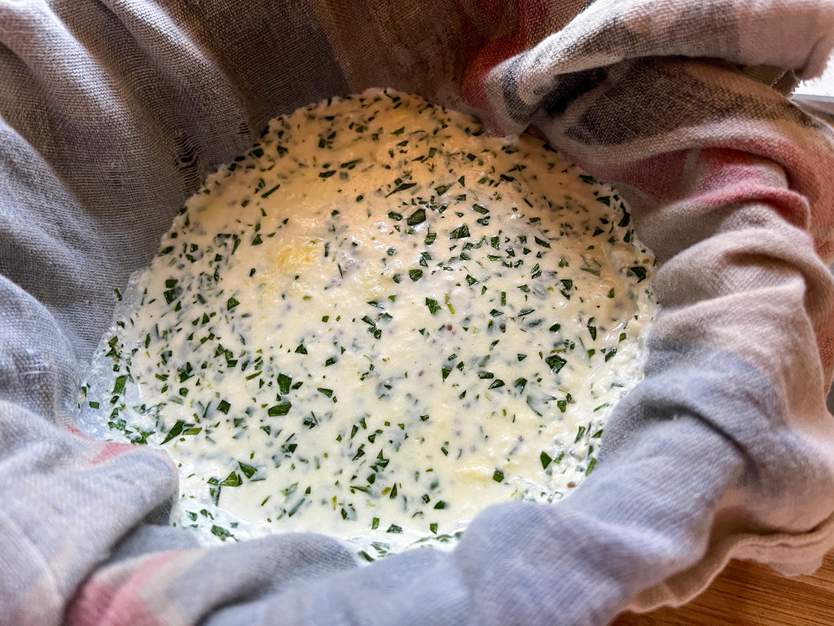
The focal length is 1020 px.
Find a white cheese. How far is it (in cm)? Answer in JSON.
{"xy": [380, 328], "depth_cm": 25.3}
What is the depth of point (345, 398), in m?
0.245
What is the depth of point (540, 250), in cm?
26.0
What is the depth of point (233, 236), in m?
0.273
